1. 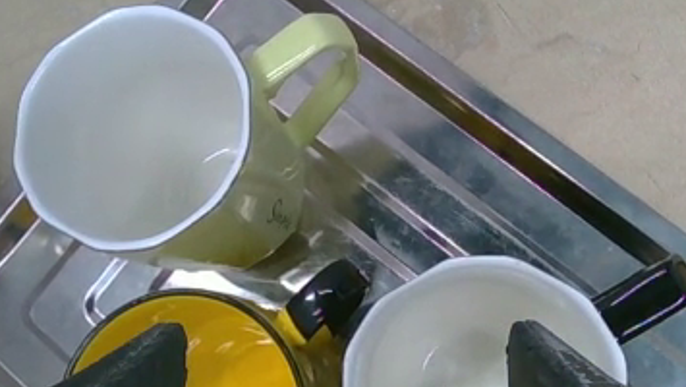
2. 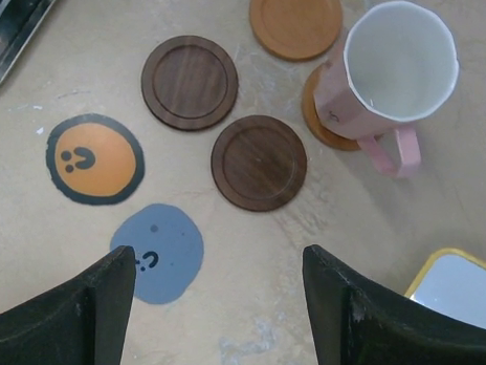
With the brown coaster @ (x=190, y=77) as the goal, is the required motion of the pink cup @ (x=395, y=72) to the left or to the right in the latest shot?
Left
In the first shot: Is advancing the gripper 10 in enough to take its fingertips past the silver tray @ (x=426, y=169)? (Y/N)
Y
